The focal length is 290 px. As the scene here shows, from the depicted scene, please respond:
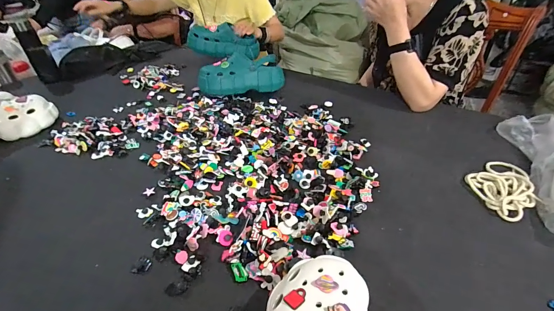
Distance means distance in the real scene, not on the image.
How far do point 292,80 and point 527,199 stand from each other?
759mm

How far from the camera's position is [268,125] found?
28.91 inches

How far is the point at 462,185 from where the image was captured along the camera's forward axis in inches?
22.68

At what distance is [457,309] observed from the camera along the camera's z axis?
1.287 feet

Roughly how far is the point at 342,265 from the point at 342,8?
2270 mm

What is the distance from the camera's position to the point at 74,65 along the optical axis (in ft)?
3.556

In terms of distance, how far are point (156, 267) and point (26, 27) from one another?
1.113 metres

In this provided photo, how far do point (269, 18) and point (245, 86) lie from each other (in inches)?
22.59

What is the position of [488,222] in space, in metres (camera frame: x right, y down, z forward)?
(0.366, 0.117, 0.501)

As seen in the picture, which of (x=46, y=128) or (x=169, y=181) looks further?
(x=46, y=128)

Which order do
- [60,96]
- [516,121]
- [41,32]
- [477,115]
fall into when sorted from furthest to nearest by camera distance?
1. [41,32]
2. [60,96]
3. [477,115]
4. [516,121]

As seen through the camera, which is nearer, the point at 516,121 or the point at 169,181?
the point at 169,181

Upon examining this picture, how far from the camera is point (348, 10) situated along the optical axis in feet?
7.226

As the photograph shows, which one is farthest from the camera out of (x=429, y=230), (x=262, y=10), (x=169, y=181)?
(x=262, y=10)

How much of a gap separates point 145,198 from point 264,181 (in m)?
0.242

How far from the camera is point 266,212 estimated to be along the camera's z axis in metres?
0.518

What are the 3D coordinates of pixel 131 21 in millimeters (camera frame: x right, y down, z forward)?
(-756, -699, 1501)

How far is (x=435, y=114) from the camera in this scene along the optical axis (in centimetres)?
79.8

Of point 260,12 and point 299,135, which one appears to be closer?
point 299,135

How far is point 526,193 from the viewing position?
0.532 meters

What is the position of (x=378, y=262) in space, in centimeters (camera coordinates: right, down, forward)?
(16.0, 17.0, 45.5)

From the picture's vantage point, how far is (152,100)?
93.3 centimetres

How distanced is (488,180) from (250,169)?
478 millimetres
